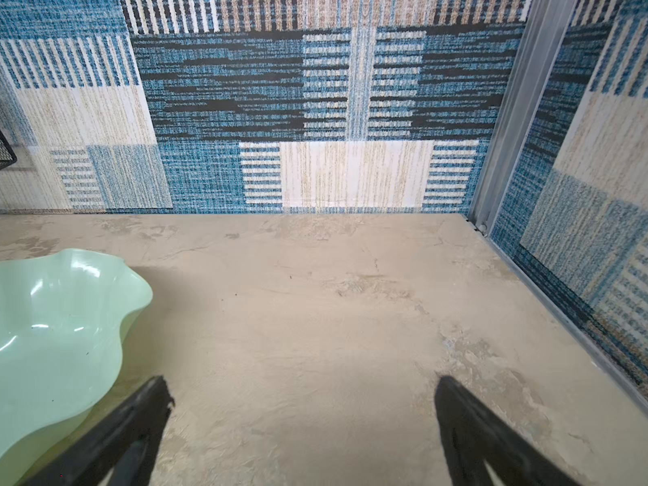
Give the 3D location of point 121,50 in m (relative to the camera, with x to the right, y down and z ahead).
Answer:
(-0.300, -0.267, 0.378)

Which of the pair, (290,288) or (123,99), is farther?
(123,99)

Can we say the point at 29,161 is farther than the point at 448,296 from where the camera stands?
Yes

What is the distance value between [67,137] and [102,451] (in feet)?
1.90

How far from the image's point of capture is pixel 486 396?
0.23m

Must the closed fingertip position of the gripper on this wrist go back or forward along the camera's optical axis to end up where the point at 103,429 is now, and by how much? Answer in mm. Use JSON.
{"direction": "back", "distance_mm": 29}

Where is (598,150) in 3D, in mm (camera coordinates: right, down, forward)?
(299, -96, 325)

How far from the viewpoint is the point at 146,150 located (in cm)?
44.9

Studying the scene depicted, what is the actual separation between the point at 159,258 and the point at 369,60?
39.6 cm

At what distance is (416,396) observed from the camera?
0.23 metres

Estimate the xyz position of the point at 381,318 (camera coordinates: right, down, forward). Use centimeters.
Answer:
(5.8, 7.2, 28.9)

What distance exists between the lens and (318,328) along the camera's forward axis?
10.78 inches

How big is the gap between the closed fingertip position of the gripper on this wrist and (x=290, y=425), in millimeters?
133

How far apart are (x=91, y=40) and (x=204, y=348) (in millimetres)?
452

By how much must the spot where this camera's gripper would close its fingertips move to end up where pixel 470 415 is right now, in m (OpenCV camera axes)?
(0.049, -0.004, -0.014)

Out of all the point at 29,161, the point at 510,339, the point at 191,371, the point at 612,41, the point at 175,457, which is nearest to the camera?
the point at 175,457

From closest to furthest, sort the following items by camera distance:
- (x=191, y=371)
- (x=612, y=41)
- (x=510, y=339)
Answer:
(x=191, y=371), (x=510, y=339), (x=612, y=41)

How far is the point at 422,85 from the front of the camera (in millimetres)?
420

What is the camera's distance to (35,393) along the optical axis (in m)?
0.20

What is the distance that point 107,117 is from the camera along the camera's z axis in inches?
16.56

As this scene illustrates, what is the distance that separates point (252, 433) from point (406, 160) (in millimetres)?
425

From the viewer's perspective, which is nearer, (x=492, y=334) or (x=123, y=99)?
(x=492, y=334)

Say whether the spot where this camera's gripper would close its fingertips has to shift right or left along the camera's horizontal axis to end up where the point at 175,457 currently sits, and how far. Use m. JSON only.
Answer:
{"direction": "left", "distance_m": 0.092}

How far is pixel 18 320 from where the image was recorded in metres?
0.23

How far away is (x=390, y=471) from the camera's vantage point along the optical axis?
0.18 metres

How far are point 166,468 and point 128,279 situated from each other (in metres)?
0.14

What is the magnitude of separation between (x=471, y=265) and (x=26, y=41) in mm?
697
